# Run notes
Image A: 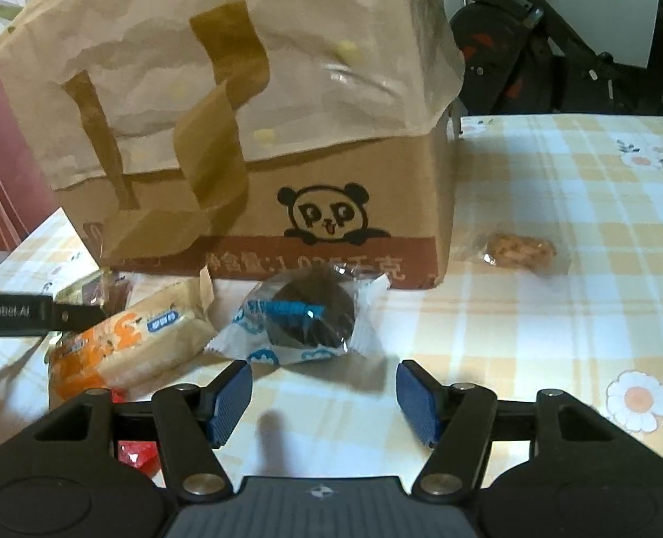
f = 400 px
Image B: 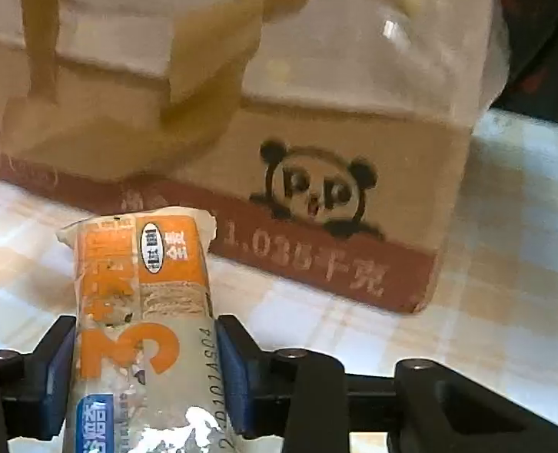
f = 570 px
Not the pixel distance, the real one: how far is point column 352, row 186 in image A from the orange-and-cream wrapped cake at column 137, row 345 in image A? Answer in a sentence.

The distance is about 133 millimetres.

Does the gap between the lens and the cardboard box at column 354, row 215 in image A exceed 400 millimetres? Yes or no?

no

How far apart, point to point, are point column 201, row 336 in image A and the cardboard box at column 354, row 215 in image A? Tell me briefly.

Estimated: 97 millimetres.

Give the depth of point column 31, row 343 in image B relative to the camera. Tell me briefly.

205 millimetres.

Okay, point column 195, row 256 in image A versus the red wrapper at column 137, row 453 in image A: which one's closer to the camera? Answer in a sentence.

The red wrapper at column 137, row 453 in image A is closer.

